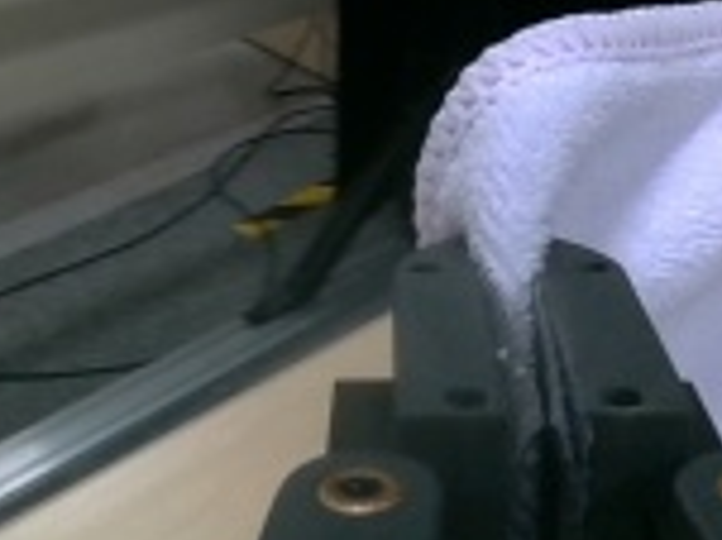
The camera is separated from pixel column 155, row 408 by 54.3 cm.
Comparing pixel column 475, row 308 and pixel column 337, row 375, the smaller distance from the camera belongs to pixel column 475, row 308.
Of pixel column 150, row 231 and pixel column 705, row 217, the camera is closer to pixel column 705, row 217.
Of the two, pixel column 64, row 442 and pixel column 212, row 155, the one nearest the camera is pixel column 64, row 442.
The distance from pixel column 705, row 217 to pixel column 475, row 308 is 7.2 cm.
